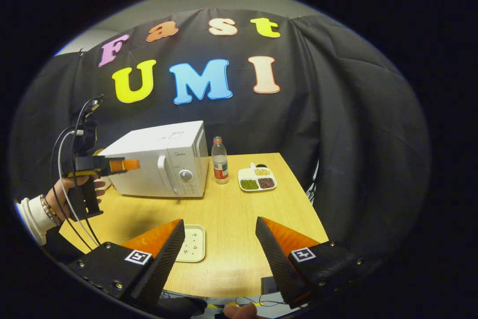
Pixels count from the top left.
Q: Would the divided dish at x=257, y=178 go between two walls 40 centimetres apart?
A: Yep
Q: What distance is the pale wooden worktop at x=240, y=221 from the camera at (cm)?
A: Its depth is about 41.8 centimetres.
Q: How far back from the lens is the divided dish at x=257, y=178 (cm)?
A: About 57.9 centimetres.
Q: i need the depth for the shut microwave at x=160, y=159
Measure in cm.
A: The depth is 42.2 centimetres.
